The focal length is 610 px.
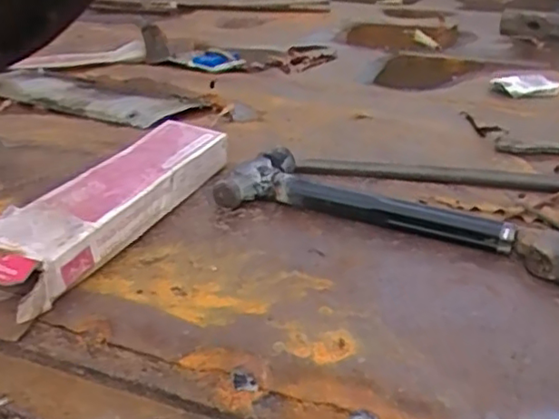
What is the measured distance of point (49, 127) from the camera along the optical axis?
0.866 m

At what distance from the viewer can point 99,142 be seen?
0.796 metres

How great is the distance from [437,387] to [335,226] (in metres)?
0.224

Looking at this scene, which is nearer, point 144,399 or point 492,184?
point 144,399

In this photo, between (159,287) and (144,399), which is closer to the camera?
(144,399)

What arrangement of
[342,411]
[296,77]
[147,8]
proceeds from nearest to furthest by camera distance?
[342,411] < [296,77] < [147,8]

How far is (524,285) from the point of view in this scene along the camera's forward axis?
48.3 cm

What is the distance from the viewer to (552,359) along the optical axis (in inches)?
15.49

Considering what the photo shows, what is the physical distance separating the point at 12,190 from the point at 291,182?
300 mm

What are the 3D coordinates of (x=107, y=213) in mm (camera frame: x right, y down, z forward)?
(-141, 3, 499)

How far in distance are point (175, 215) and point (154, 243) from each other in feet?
0.180

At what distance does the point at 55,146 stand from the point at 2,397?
0.451m

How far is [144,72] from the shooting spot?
1180 mm

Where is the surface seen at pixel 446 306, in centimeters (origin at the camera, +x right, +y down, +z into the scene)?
(12.3, 7.2, 45.1)

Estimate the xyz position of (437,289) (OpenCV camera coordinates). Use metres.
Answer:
(0.122, 0.062, 0.472)

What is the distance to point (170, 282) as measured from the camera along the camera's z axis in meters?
0.490

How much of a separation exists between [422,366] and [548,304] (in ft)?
0.433

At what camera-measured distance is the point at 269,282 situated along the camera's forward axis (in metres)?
0.487

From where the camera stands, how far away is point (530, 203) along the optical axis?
0.616m

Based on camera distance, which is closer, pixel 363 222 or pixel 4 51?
pixel 4 51

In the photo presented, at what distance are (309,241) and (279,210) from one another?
71mm

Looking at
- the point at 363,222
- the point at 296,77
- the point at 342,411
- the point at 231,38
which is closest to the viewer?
the point at 342,411

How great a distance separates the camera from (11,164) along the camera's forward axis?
688 mm
